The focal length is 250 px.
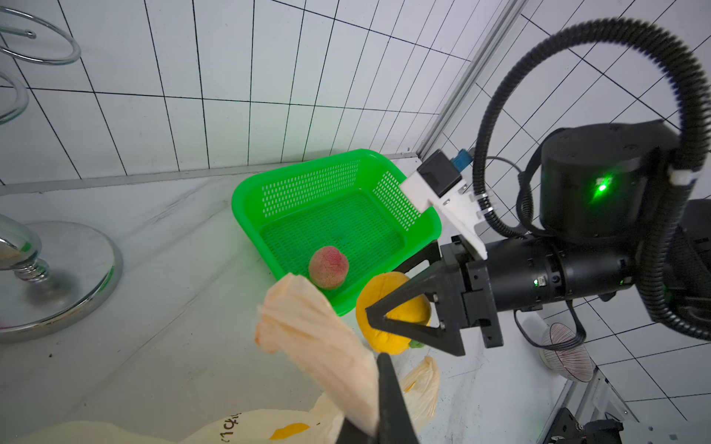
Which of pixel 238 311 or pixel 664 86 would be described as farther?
pixel 664 86

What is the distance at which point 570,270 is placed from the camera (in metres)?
0.187

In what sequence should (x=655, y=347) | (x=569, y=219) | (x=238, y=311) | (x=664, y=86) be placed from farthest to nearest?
(x=655, y=347) → (x=664, y=86) → (x=238, y=311) → (x=569, y=219)

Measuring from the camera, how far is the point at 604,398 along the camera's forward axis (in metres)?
0.581

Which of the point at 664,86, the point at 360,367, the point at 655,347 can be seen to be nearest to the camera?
the point at 360,367

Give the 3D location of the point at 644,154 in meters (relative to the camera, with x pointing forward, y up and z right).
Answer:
(0.141, 0.037, 0.157)

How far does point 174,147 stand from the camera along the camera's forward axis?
45.7 centimetres

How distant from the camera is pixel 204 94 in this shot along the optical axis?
1.378 feet

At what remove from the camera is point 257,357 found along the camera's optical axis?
0.358 meters

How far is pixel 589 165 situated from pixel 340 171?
0.449 meters

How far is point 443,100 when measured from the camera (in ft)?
2.538

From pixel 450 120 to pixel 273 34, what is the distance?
1.927 feet

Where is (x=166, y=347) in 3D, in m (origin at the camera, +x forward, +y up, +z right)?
(0.325, -0.152, -0.264)

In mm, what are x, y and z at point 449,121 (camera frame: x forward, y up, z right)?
(818, 312, 267)

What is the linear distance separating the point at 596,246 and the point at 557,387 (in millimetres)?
546

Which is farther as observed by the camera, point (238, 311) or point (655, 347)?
point (655, 347)

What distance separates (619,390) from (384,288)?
30.46 inches

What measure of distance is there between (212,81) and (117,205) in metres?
0.241

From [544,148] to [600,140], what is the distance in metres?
0.030

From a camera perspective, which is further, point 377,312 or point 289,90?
point 289,90

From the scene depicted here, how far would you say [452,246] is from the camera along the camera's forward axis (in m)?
0.225

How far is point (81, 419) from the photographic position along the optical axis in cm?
26.6

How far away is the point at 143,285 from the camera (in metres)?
0.352
